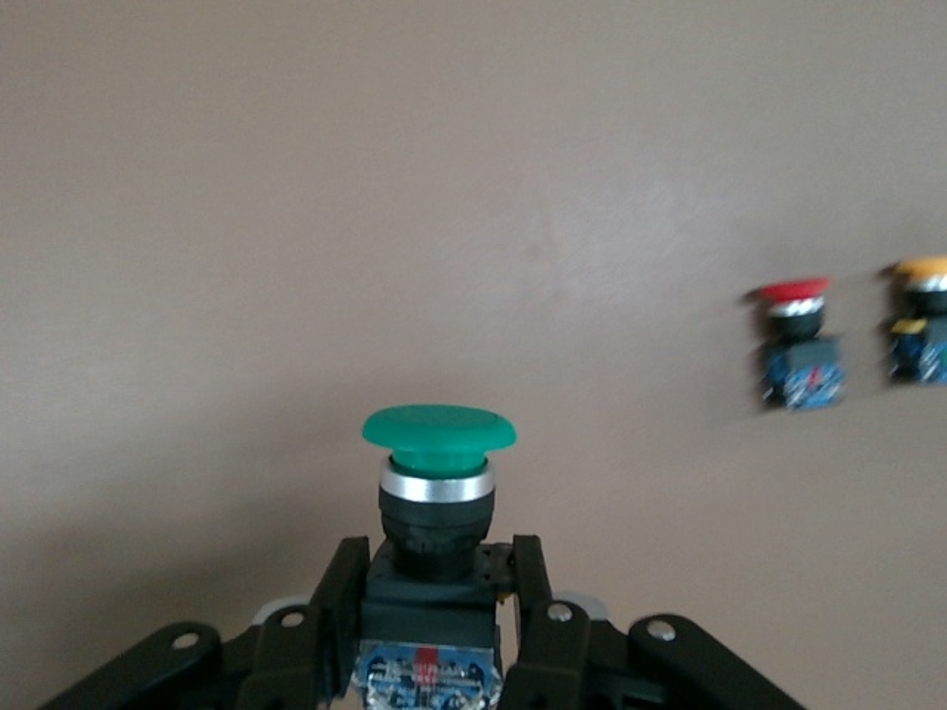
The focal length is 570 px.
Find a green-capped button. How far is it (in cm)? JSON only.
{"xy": [435, 440], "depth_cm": 13.8}
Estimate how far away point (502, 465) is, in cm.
36.2
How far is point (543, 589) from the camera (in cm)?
12.9
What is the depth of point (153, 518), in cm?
35.1
